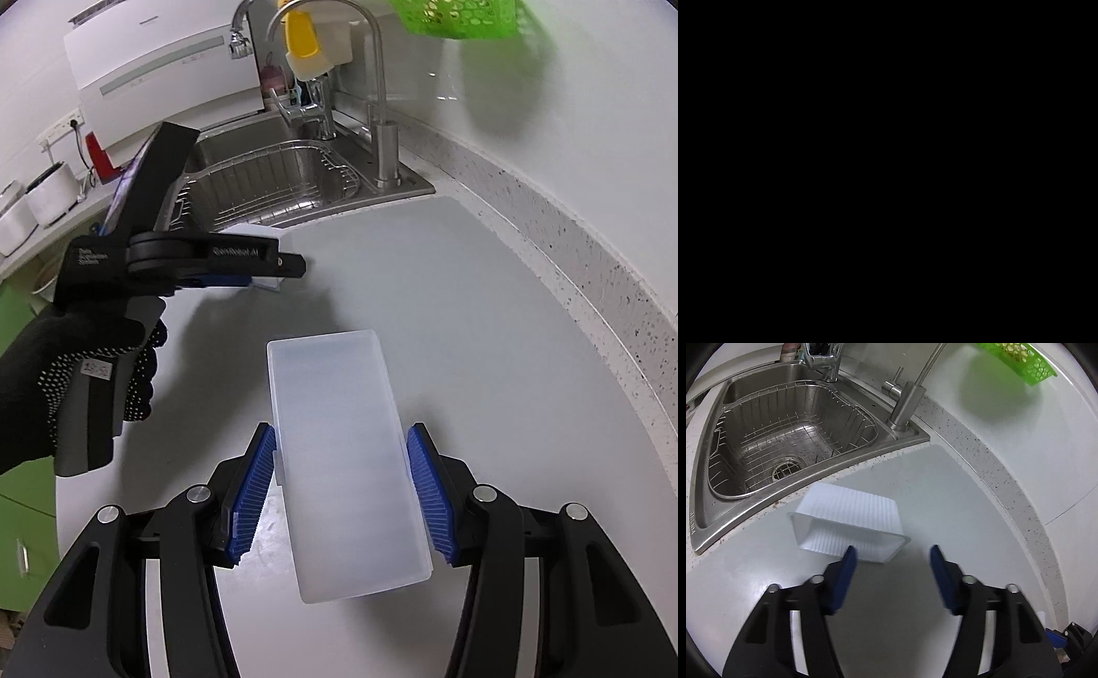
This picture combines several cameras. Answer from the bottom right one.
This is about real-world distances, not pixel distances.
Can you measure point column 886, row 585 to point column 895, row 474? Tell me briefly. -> 5.1 inches or so.
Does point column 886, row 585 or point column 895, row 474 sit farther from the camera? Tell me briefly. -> It's point column 895, row 474.
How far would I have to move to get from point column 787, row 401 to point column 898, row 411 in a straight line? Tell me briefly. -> Somewhere around 12.1 inches.
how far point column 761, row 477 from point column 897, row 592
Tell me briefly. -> About 14.5 inches apart.
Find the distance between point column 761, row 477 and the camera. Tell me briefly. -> Estimated at 10.5 inches.
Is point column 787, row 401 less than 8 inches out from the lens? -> No
